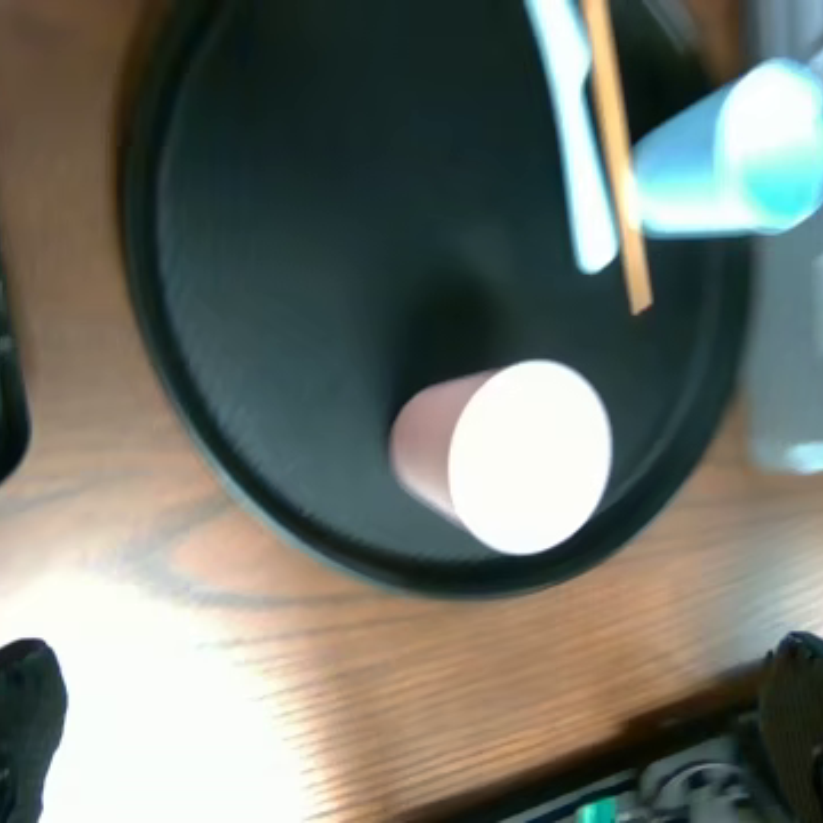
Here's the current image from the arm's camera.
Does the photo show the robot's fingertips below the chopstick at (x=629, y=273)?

Yes.

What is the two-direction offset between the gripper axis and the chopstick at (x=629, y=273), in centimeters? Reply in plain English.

To center the chopstick at (x=629, y=273) on the tool axis, the gripper moves 12 cm to the right and 4 cm down.

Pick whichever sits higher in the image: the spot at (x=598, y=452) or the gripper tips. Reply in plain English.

The spot at (x=598, y=452) is higher in the image.

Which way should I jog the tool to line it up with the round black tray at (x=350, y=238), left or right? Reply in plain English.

The round black tray at (x=350, y=238) is positioned to the gripper's left.

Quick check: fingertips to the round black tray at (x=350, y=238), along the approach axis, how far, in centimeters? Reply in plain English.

The forward offset of the round black tray at (x=350, y=238) from the gripper's fingertips along the approach axis is 28 cm.

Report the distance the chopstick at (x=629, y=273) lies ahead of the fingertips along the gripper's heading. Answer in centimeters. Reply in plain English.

Moving straight along its axis, the tool tip reaches the level of the chopstick at (x=629, y=273) after 35 cm.

